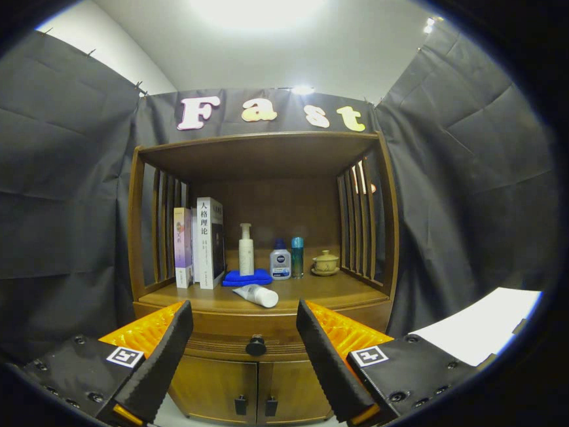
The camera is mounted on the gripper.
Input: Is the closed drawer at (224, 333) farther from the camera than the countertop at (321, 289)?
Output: no
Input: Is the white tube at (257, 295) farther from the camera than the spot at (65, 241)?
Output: no
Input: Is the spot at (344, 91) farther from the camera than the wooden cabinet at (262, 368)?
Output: yes
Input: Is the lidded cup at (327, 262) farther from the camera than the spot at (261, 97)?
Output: no
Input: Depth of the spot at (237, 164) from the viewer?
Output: 22.5 in.
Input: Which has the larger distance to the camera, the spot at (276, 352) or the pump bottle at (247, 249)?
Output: The pump bottle at (247, 249) is the more distant one.
